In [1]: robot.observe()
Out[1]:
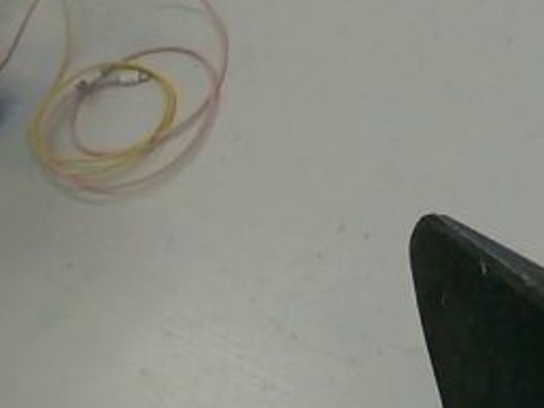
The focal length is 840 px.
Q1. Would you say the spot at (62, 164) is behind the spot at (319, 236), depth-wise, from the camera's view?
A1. yes

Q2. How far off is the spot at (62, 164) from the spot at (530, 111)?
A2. ~301 mm

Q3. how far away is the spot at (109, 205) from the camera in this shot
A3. ~535 mm

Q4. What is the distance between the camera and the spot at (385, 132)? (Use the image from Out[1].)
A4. ~504 mm

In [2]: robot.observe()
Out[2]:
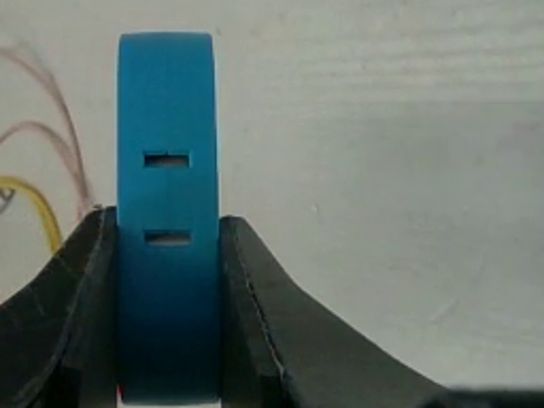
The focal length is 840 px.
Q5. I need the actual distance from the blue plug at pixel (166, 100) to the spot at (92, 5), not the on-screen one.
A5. ~239 mm

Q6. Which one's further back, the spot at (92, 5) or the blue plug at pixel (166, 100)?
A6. the spot at (92, 5)

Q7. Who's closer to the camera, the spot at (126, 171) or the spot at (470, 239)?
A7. the spot at (126, 171)

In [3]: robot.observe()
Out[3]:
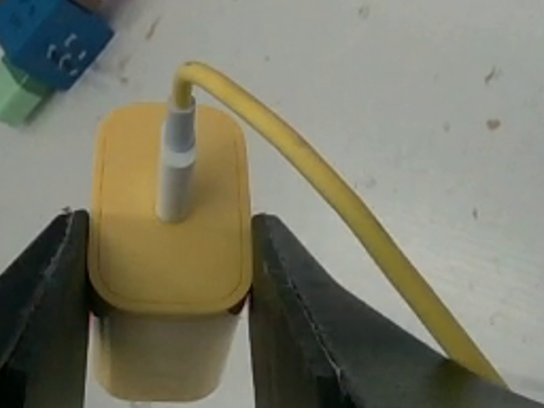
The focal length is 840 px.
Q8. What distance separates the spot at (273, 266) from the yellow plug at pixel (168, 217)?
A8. ~27 mm

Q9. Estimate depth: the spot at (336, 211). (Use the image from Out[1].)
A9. ~485 mm

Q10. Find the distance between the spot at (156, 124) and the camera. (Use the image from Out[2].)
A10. ~135 mm

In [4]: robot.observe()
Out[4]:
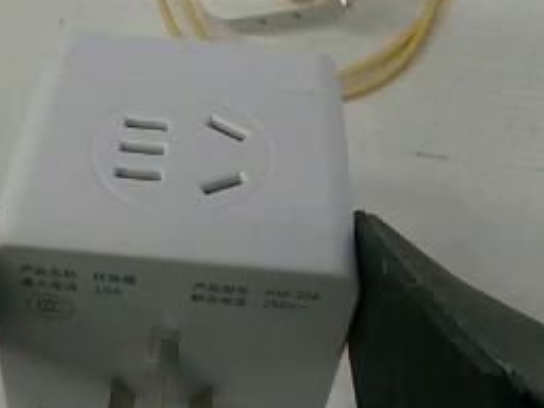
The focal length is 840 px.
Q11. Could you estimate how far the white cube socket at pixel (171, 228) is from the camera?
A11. ~129 mm

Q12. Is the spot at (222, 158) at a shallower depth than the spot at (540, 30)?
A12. yes

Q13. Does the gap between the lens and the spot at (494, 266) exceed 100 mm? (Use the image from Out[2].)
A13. yes

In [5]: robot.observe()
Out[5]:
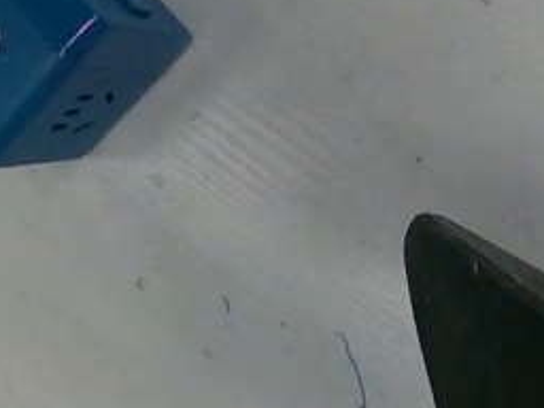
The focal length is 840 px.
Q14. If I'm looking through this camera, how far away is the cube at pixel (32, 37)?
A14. ~218 mm

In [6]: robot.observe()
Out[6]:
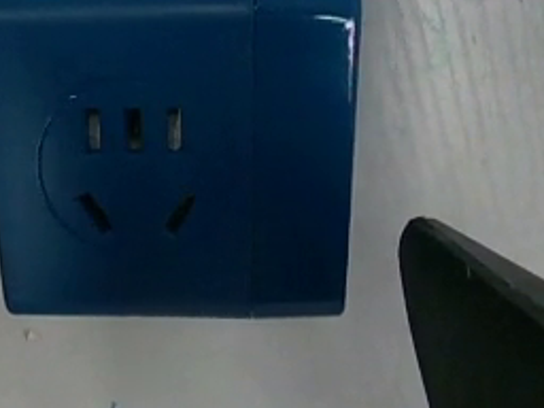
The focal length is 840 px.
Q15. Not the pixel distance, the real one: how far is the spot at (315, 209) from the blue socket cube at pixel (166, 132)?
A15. ~26 mm

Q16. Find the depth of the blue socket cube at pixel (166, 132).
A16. ~127 mm

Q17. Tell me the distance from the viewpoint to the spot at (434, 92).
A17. ~189 mm

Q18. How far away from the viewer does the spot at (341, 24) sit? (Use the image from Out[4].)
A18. ~286 mm

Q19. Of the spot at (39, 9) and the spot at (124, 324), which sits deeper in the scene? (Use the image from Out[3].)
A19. the spot at (39, 9)

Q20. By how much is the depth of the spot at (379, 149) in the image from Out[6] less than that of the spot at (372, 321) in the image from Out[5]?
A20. 63 mm

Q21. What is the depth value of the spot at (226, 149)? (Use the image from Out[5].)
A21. ~268 mm

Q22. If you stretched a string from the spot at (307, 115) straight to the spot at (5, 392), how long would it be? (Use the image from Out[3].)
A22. ~428 mm

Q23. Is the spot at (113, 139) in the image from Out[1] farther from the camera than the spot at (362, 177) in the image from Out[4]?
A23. yes

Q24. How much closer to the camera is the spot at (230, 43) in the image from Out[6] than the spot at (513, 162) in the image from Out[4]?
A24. 141 mm

